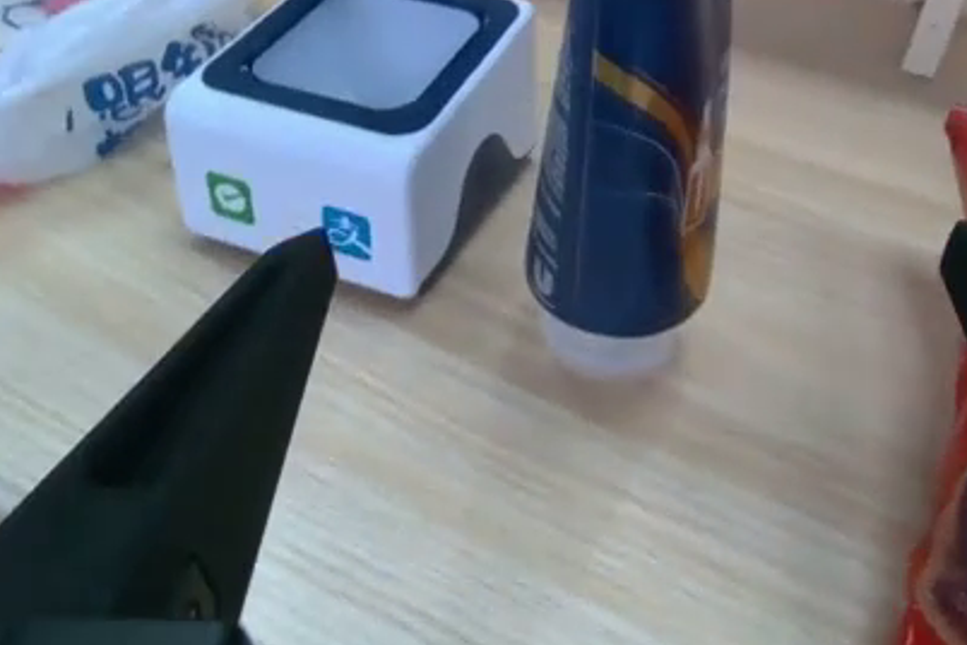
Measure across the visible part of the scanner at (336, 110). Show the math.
Actual size ≈ 12.3 cm
Edges: (200, 68), (521, 168)
Apparent size = √((521 - 200)² + (168 - 68)²) = 336 px
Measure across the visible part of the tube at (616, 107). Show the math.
Actual size ≈ 4.5 cm
Edges: (551, 100), (726, 119)
Apparent size = √((726 - 551)² + (119 - 100)²) = 176 px
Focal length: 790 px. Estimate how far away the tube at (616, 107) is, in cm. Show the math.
Depth = focal length × actual size / apparent size = 790 × 4.5 / 176 = 20.2 cm
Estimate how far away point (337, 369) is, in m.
0.261
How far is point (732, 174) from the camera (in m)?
0.350
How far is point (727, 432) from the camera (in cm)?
24.9
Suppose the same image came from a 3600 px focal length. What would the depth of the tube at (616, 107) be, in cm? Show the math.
Depth = focal length × actual size / apparent size = 3600 × 4.5 / 176 = 92.0 cm
